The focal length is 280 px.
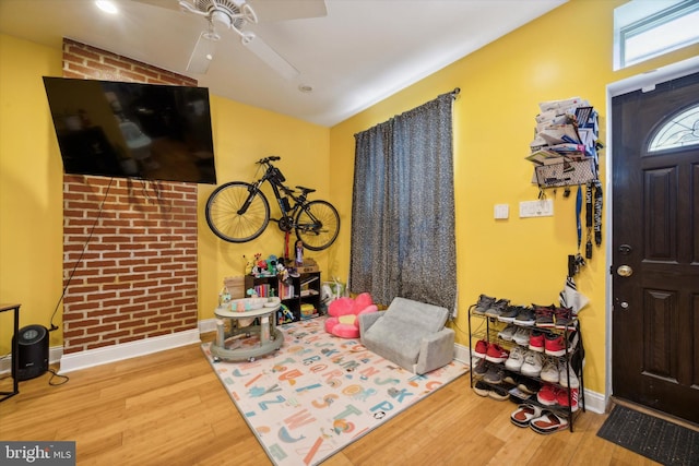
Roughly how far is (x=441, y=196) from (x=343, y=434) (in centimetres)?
209

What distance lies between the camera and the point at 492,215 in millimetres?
2396

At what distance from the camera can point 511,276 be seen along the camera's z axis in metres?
2.27

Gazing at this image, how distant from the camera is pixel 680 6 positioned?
172cm

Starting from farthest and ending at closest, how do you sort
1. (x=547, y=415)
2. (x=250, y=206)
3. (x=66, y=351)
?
1. (x=250, y=206)
2. (x=66, y=351)
3. (x=547, y=415)

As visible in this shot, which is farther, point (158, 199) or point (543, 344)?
point (158, 199)

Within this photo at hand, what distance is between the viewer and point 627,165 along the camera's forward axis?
1.85 m

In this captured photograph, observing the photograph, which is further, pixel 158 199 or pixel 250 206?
pixel 250 206

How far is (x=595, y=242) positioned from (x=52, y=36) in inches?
178

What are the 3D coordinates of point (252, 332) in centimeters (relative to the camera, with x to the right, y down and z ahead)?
(-102, 104, 290)

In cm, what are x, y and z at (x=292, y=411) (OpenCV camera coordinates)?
(-37, 117, 180)

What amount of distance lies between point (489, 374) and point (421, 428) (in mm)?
751

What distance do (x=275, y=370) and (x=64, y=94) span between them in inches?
106

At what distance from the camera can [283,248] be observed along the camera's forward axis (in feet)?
12.9

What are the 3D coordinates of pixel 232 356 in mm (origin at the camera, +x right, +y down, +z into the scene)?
(-1030, 1082, 2424)

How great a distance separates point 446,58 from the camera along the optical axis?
266cm

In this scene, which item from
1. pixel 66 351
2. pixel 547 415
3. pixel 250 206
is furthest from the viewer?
pixel 250 206

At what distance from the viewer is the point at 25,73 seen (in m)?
2.38

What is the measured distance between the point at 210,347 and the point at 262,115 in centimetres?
293

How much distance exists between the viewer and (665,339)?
68.7 inches

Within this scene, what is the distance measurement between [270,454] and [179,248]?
7.54ft

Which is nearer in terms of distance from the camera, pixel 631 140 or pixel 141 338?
pixel 631 140

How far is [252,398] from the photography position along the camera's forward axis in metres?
1.94
